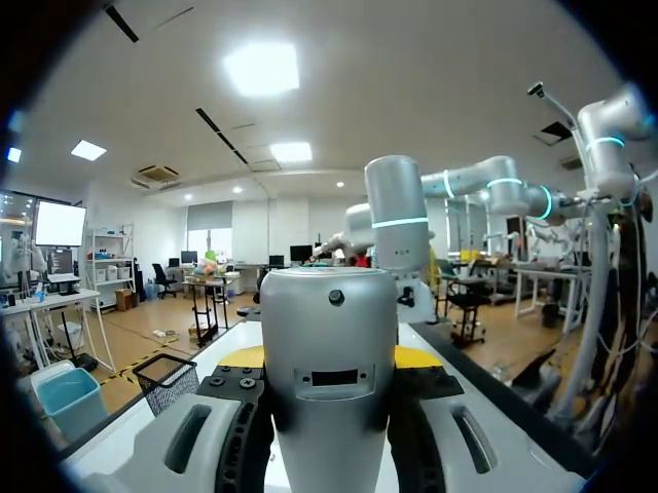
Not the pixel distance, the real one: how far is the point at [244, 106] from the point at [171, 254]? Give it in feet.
distance from the point at [244, 106] to the point at [171, 254] is roughly 14.6 ft
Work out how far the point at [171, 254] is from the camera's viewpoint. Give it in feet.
The range from the camera to the point at [171, 254] is 14.6 ft.
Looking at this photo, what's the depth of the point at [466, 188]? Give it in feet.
From the lens, the point at [466, 188] is about 2.0 ft away.
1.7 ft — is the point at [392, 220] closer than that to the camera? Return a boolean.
true
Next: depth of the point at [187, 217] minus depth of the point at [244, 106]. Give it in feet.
The depth of the point at [187, 217] exceeds that of the point at [244, 106] by 9.5 ft.
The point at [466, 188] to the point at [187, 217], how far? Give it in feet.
Going straight from the point at [466, 188] to the point at [187, 217] covers 19.6 ft.
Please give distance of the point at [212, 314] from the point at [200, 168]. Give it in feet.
Going straight from the point at [212, 314] to the point at [200, 168] covers 8.5 ft.
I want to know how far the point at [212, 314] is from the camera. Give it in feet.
Relative to the camera, the point at [212, 314] sits at a depth of 9.2 ft.
